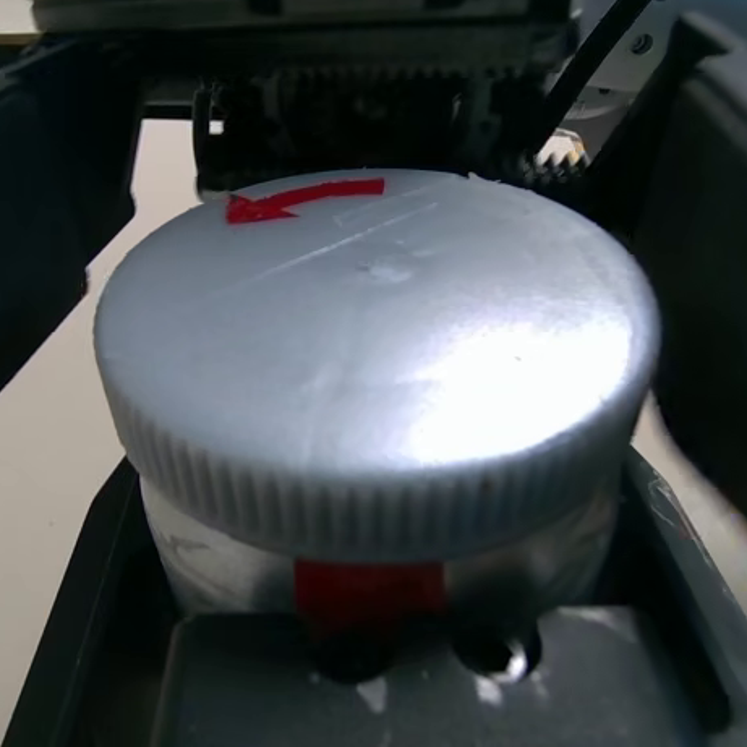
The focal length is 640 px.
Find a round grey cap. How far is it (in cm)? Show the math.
Location: (404, 373)
Endpoints: (99, 366), (652, 366)
Apparent size = 652 - 99 = 553 px
Physical size ~ 5.5 cm
Depth = focal length * physical size / apparent size = 640 * 5.5 / 553 = 6.4 cm
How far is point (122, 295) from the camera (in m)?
0.074
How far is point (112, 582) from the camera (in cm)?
7.7
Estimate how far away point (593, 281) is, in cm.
7.0
